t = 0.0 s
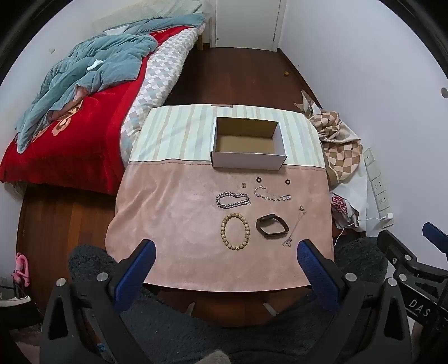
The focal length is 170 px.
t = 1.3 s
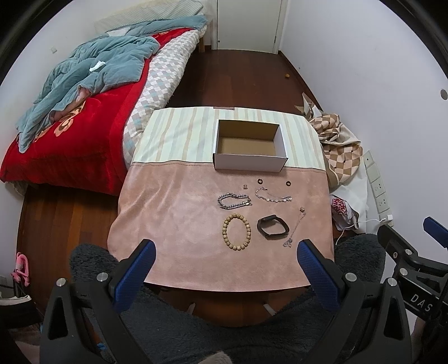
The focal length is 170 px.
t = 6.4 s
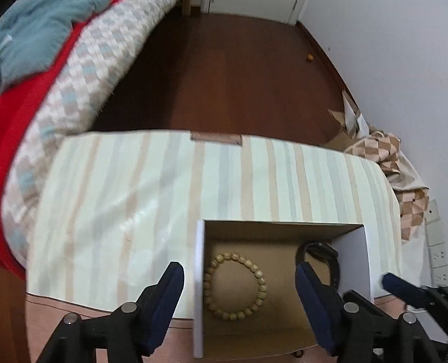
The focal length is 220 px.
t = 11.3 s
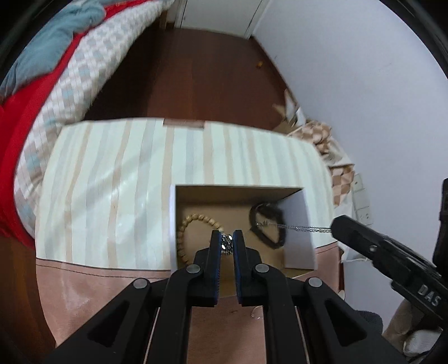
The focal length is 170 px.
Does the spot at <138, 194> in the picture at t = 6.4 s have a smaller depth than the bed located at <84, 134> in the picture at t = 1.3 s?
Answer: Yes.
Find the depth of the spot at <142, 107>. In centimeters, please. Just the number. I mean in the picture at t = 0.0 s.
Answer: 51.1
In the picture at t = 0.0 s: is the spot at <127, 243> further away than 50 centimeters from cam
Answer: No.
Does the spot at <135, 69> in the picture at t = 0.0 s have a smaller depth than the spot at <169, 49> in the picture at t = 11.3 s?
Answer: Yes.
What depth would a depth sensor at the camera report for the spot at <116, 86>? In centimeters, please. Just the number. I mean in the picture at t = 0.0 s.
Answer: 53.8
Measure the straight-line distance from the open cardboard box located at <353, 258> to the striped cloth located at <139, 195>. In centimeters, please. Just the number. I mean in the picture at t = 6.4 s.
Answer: 26.3
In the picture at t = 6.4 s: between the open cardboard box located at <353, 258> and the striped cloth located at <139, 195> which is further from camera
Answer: striped cloth
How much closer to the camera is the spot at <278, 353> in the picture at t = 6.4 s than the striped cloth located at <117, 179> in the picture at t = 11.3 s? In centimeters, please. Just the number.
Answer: 8.8
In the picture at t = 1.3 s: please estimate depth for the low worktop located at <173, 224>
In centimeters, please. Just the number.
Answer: 37.9
